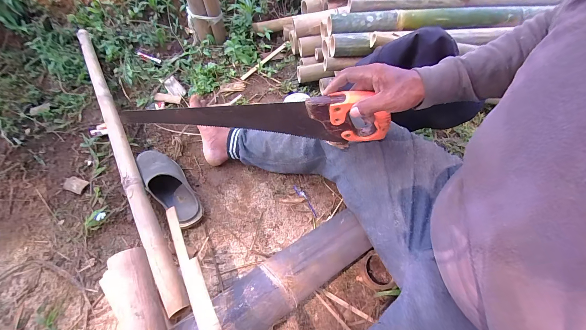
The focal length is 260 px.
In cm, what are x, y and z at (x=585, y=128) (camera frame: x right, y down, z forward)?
(17.9, -2.3, 15.6)

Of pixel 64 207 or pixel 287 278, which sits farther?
pixel 64 207

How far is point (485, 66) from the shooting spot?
13.53 inches

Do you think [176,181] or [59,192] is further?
[59,192]

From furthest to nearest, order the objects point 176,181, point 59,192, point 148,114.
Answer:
point 59,192 → point 176,181 → point 148,114

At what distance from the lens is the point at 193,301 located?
0.375 meters

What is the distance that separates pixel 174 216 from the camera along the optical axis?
441 mm

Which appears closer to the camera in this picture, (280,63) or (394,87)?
(394,87)

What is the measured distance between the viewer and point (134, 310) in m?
0.386

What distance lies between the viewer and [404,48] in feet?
1.489

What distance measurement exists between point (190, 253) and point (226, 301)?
10.07 inches

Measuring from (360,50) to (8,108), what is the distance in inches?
48.86

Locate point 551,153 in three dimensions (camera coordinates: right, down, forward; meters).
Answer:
(0.178, -0.008, 0.176)

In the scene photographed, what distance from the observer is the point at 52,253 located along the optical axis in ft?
2.196

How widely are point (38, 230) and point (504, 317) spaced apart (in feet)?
3.314

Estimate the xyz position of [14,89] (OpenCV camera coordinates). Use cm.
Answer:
(-105.4, -28.6, 96.5)

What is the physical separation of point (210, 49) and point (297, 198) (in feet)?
2.313

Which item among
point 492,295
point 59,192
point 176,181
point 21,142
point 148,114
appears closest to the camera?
point 492,295

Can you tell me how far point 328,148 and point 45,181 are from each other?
0.873 m

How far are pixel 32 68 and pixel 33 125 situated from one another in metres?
0.288

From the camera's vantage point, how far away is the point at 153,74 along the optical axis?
95.4cm

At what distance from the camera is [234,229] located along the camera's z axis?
0.672m

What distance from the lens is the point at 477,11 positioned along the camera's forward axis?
77.1 cm
